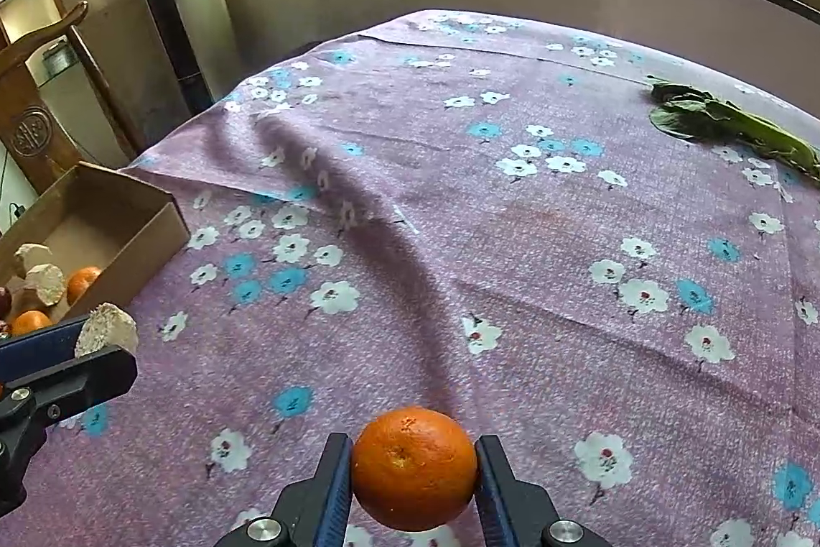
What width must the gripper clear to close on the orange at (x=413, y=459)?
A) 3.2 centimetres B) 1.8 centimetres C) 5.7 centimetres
A
